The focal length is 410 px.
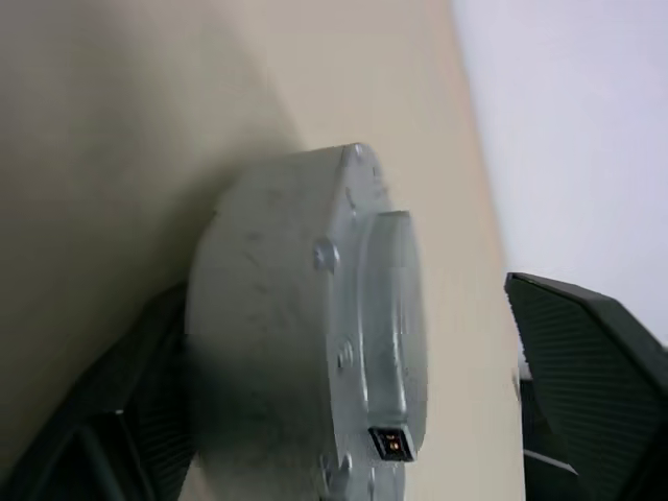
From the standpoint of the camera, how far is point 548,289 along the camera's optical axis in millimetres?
84

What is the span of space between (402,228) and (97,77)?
2.73 inches

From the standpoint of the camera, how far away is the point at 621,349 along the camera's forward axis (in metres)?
0.06

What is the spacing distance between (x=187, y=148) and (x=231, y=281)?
0.135 feet

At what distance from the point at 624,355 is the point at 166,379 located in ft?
0.24

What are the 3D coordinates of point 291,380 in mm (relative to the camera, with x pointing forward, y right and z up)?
(67, -7, -21)

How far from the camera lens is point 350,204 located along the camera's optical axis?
8.4 cm

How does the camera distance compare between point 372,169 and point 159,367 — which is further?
point 372,169

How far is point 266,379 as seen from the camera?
0.07 m

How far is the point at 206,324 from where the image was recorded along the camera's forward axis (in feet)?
0.23

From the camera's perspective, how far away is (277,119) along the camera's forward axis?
130 millimetres

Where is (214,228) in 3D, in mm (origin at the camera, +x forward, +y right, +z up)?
(79, -23, 5)

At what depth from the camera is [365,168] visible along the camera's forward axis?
3.85 inches

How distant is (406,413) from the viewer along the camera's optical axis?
0.274ft

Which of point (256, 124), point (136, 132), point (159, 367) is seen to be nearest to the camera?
point (159, 367)

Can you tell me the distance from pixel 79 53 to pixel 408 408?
9.5 cm

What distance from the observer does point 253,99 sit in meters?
0.12

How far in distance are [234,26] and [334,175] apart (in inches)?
2.60

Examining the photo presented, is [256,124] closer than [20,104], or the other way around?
[20,104]

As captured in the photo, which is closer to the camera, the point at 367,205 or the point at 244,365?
the point at 244,365

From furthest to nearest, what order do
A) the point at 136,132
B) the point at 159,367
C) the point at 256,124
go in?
the point at 256,124 > the point at 136,132 > the point at 159,367

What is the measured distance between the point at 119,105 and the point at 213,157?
26mm

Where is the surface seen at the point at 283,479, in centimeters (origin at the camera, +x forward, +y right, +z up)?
(7.2, -0.9, -4.0)
